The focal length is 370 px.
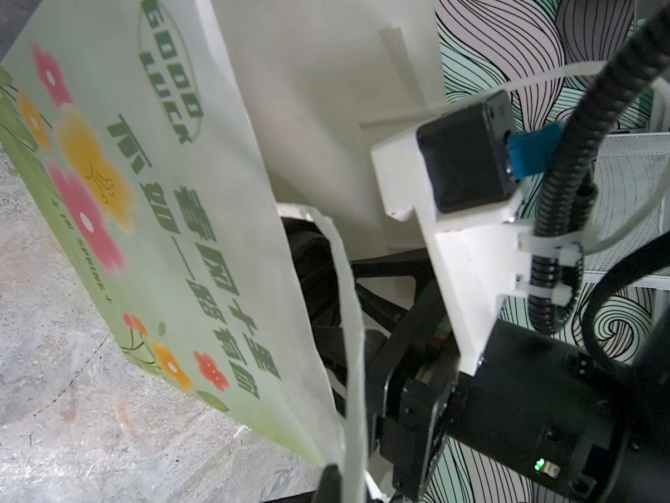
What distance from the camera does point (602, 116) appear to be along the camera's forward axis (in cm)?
9.3

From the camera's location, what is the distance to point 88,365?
30.4cm

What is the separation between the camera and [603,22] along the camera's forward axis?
1.986 feet

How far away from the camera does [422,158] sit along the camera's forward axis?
0.428 feet

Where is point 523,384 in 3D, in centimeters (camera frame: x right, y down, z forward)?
(7.2, 4.8, 14.2)

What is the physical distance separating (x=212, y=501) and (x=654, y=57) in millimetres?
480

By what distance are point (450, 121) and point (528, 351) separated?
0.302 ft

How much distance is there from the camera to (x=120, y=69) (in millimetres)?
107

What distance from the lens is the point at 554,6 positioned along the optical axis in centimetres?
60.5

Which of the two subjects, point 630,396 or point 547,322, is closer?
point 630,396

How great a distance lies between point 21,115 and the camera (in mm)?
201

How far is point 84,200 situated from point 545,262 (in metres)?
0.216

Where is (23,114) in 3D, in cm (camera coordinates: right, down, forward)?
(-16.2, -6.6, 19.8)

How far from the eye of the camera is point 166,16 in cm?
8.6

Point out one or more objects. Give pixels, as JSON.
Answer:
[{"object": "bag handle", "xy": [352, 327]}]

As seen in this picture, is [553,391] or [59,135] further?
[59,135]

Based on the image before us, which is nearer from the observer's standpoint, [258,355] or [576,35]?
[258,355]

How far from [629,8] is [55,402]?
0.847m
